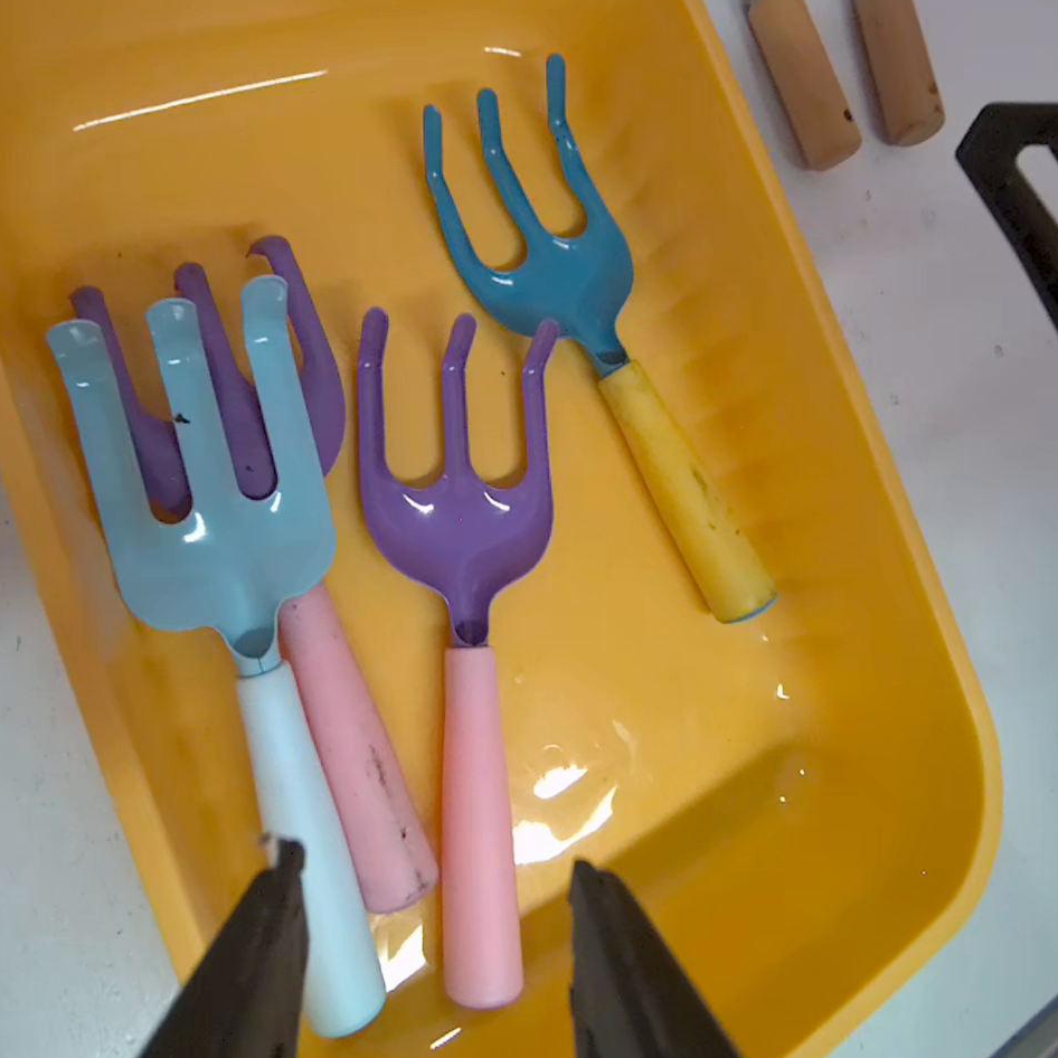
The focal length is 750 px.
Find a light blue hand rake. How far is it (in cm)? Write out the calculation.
Pixel: (215, 568)
Edge pixels: (164, 301), (337, 1035)
Size in the image = sqrt((337 - 164)**2 + (1035 - 301)**2) = 754 px
Physical size ~ 20.4 cm
Distance = focal length * physical size / size in the image = 750 * 20.4 / 754 = 20.3 cm
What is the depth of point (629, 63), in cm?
28.4
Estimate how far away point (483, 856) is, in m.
0.237
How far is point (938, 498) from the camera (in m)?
0.344
